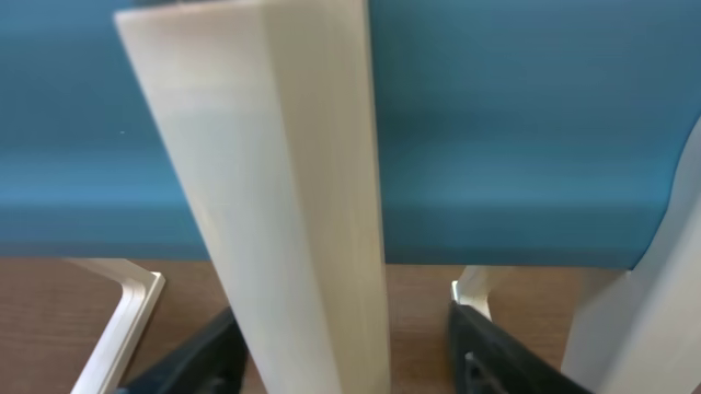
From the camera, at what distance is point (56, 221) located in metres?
0.096

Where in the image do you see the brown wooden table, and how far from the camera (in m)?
[55, 317], 0.328 m

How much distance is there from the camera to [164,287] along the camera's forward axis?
1.125 feet

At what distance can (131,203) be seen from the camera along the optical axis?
0.091 metres

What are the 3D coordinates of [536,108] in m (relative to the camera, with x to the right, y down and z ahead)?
(0.037, -0.018, 0.070)

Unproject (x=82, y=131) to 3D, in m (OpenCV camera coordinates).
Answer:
(-0.062, -0.016, 0.083)

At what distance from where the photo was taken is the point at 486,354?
76 mm

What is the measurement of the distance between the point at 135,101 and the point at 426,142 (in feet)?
0.211

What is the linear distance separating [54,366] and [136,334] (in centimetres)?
7.1

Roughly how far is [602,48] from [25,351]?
0.436 meters

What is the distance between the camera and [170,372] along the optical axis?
6.6 centimetres

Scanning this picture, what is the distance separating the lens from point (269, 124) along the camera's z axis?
0.048 m

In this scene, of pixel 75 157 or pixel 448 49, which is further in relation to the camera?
pixel 75 157

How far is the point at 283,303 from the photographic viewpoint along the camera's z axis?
62 millimetres

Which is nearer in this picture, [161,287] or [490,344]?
[490,344]

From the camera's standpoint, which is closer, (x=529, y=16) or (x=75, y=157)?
(x=529, y=16)

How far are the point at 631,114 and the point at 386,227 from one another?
0.177 feet

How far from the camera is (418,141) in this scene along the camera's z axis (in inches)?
3.03

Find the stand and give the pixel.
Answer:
(290, 197)
